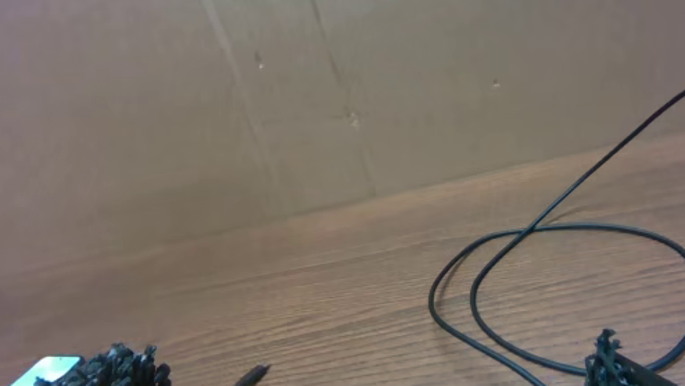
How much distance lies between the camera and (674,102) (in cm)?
50.6

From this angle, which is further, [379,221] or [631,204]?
[379,221]

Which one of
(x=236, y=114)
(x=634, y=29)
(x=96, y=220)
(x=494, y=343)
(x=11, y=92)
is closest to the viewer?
(x=494, y=343)

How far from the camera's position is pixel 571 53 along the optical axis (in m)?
0.527

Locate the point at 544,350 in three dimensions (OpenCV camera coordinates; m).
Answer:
(0.145, 0.113, 0.308)

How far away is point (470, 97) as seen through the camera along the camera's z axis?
57.6 cm

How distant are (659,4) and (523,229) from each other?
11.95 inches

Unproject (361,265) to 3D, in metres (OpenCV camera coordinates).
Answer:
(0.022, 0.082, 0.500)

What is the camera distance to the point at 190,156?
71.1cm

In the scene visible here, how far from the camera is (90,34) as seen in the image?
66.7 cm

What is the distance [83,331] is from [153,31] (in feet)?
1.345

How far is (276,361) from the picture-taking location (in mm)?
404

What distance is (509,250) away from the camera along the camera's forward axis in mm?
430

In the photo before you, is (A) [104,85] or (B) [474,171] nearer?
(B) [474,171]

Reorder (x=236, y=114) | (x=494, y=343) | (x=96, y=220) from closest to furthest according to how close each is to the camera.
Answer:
(x=494, y=343) → (x=236, y=114) → (x=96, y=220)

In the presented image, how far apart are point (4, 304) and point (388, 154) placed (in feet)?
2.309

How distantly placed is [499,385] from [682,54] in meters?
0.457

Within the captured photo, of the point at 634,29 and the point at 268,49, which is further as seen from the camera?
the point at 268,49

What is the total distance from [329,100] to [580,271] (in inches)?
15.29

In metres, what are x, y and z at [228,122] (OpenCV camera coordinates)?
(-0.165, -0.102, 0.674)

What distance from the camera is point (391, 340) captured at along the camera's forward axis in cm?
37.5

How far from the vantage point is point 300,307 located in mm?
470

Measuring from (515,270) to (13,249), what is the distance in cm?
92.9
